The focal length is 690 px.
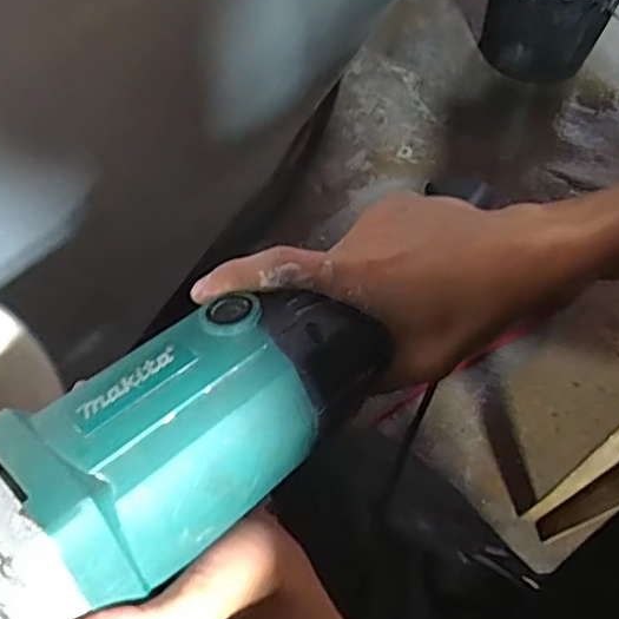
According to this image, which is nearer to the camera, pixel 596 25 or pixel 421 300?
pixel 421 300

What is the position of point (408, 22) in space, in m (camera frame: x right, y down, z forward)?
(0.208, -0.603, 1.418)

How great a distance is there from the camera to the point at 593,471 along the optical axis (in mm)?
793

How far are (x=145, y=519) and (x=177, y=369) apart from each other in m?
0.059

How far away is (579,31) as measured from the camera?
1.259 metres

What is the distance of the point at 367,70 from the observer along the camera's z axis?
1.359 meters

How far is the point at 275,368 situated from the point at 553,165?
116.9cm

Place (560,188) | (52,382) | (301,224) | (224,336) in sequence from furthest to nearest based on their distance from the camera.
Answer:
(560,188)
(301,224)
(52,382)
(224,336)

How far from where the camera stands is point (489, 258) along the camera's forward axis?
1.030ft

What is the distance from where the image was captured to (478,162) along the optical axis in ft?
4.320

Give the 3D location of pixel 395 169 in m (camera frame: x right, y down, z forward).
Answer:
(0.156, -0.255, 1.237)

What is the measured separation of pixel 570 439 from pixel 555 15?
2.448 ft

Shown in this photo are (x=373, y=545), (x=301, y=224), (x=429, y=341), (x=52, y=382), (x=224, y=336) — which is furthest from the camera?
(x=301, y=224)

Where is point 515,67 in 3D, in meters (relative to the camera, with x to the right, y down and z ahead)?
(0.412, -0.483, 1.355)

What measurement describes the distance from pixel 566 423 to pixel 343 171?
55.5cm

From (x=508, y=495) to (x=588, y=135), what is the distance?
2.478 ft

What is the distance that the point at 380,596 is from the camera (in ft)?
1.865

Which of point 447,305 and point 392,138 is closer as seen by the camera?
point 447,305

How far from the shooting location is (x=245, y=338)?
0.972 ft

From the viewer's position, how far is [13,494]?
0.241 metres

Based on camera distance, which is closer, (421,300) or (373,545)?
(421,300)

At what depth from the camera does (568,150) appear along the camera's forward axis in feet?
4.354

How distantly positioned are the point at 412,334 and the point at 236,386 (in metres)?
0.092
